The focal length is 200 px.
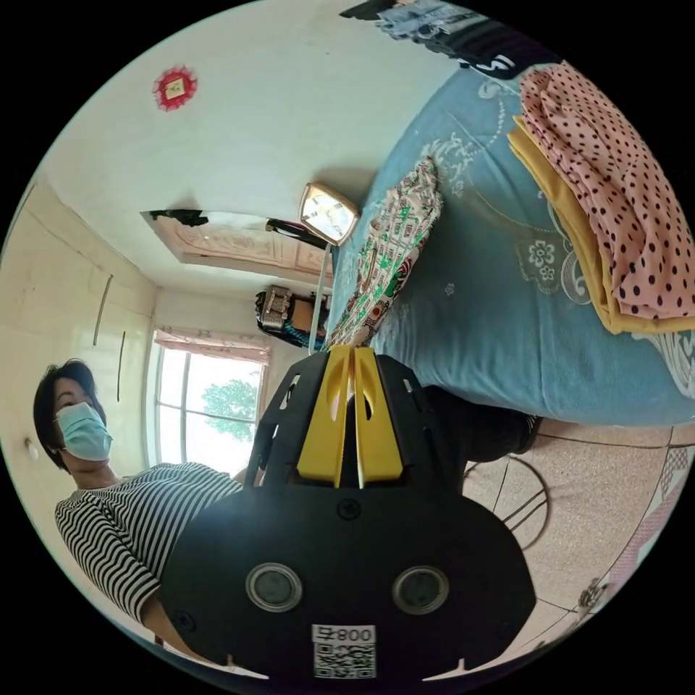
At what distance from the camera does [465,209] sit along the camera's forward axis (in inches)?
12.90

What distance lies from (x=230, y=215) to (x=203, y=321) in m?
2.482

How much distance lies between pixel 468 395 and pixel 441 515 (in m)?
0.340

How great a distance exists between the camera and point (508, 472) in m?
0.623

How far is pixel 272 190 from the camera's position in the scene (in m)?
1.079

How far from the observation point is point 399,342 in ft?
1.730

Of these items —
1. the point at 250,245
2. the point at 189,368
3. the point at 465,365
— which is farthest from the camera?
the point at 189,368

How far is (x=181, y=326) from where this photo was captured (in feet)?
9.760

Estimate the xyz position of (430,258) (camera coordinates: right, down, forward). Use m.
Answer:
(0.195, -0.227, 0.441)

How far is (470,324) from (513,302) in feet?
0.286

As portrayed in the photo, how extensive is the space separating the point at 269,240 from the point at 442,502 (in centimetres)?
231.1

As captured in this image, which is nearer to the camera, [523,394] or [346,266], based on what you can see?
[523,394]

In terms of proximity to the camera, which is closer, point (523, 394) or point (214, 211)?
point (523, 394)

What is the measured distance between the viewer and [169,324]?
113.53 inches

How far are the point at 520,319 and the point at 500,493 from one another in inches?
35.47

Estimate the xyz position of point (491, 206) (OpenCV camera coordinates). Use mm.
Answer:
(263, -270, 264)

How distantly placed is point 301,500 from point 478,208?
0.488m

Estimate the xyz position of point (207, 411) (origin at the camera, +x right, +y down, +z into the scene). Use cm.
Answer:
(-283.4, 118.8, 333.6)

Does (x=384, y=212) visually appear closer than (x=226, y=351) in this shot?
Yes

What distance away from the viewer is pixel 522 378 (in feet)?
0.682

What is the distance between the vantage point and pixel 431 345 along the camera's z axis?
40.0 cm

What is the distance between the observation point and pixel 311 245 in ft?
5.581

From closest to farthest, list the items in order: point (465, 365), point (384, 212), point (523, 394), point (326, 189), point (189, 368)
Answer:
point (523, 394)
point (465, 365)
point (384, 212)
point (326, 189)
point (189, 368)
